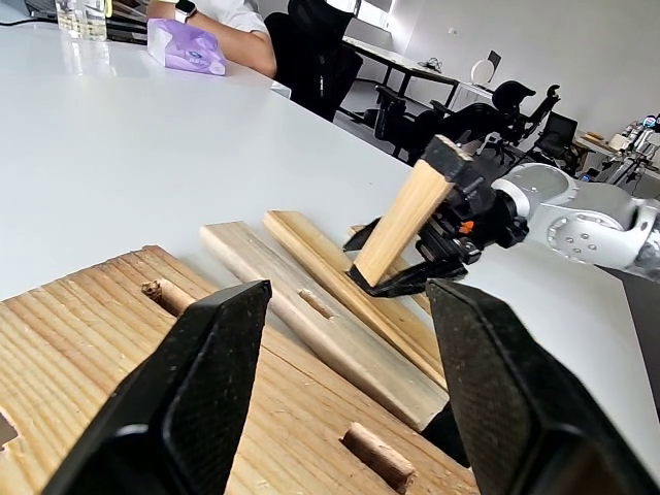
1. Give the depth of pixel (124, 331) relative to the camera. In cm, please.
14.6
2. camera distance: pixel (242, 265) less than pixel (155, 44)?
yep
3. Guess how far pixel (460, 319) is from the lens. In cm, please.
7.6
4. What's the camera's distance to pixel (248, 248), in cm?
23.2
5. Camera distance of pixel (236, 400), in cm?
7.4
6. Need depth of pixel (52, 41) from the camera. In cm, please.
49.3
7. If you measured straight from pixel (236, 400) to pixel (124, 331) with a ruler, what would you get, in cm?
10.5
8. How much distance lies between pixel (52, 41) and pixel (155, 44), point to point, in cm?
16.1
